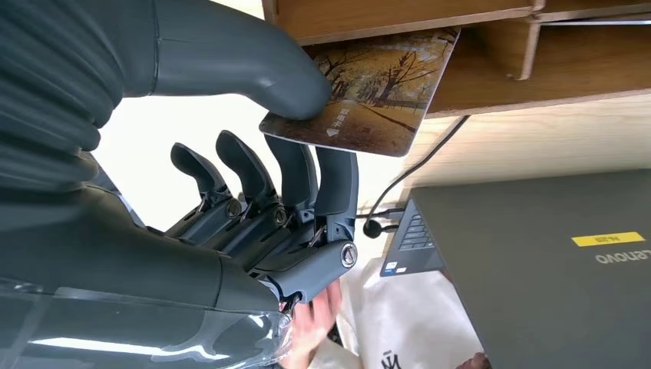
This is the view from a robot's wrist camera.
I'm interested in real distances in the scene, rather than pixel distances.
Based on this photo, what's the distance between the spot at <511, 147> and the spot at <390, 257>?
=> 267 mm
depth from camera for the spot at <563, 147>
=> 401 mm
camera to the spot at <390, 257> longer than camera to the spot at <166, 149>? Yes or no?
=> yes
Is it the spot at <597, 354> or the spot at <627, 157> that's closer to the camera?
=> the spot at <597, 354>
The spot at <634, 107> is how far from the camera?
=> 361 mm
Is the spot at <511, 147> more distant from the camera than 200 mm? Yes or no?
=> yes
how far is the spot at <627, 157> from the spot at <563, 147> in real life
=> 110 mm
